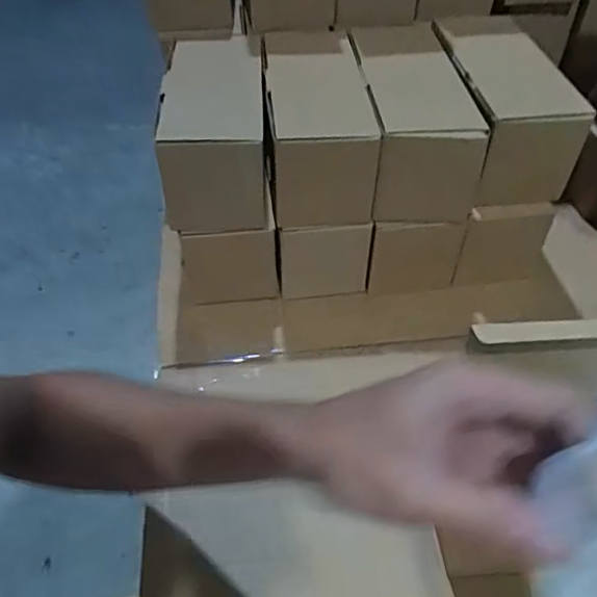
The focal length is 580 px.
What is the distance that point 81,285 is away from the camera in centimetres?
172.3

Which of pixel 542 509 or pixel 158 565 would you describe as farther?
pixel 158 565

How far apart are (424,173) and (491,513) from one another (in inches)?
14.33

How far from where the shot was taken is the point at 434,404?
0.242m

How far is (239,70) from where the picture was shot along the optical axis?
0.615 metres

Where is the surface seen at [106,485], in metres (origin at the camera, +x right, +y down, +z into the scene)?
(-0.124, 0.120, 0.373)

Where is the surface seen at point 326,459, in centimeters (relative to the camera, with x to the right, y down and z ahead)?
(1.2, 7.1, 25.4)

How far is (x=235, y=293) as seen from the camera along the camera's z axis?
1.997ft

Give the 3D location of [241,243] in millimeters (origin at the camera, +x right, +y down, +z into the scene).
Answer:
(-55, -53, 558)

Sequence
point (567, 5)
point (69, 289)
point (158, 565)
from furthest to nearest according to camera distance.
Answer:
point (69, 289)
point (567, 5)
point (158, 565)

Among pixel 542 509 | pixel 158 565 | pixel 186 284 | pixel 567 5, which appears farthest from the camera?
pixel 567 5

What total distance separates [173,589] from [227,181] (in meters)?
0.319

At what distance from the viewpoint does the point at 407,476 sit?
0.771ft

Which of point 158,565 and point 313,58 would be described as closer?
point 158,565

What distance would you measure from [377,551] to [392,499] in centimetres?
21.1

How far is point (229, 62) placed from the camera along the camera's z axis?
60.8 cm

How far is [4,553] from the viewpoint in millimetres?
508

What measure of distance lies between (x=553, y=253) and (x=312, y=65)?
1.065 feet

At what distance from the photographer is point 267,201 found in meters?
0.518

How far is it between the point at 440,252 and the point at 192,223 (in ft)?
0.838

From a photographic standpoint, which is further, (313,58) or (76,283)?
(76,283)

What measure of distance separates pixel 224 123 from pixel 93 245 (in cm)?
125.4

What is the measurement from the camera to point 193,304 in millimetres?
614
